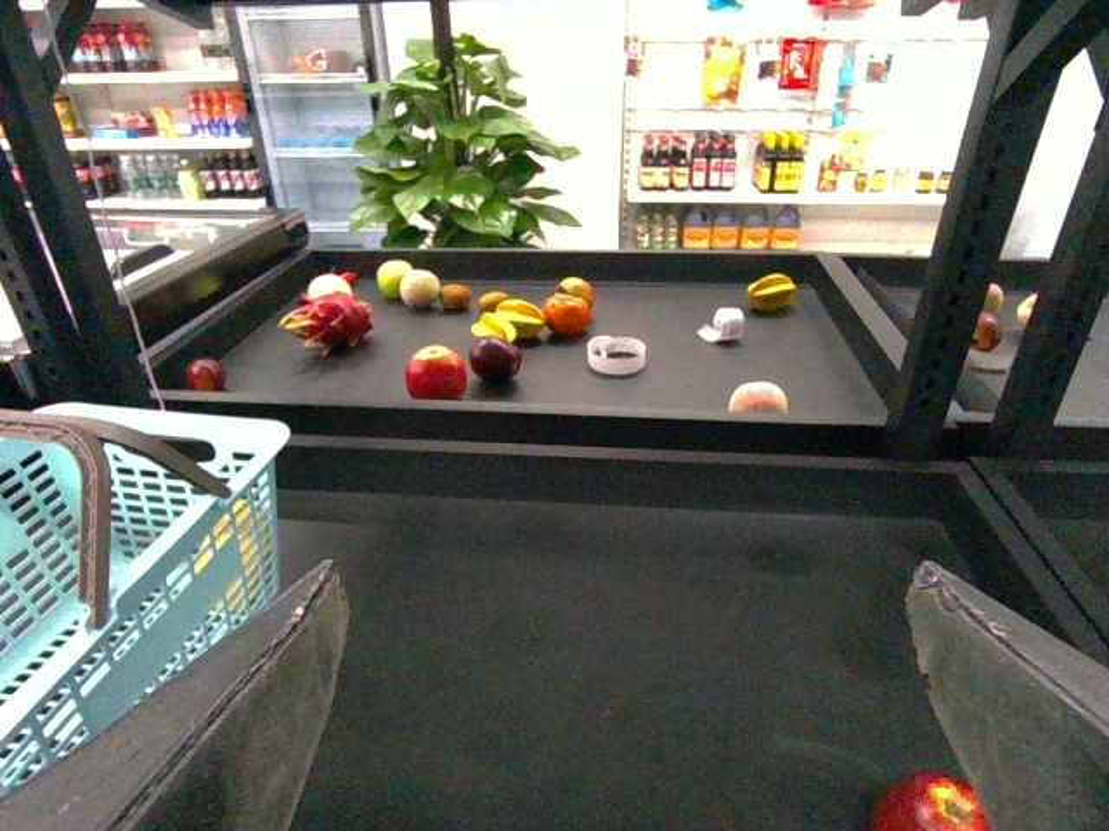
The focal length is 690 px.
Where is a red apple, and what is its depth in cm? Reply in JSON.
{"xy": [434, 371], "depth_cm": 103.0}
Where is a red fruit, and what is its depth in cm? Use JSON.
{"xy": [333, 321], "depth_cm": 119.5}
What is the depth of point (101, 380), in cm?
90.5
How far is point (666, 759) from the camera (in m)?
0.549
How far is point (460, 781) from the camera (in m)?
0.536
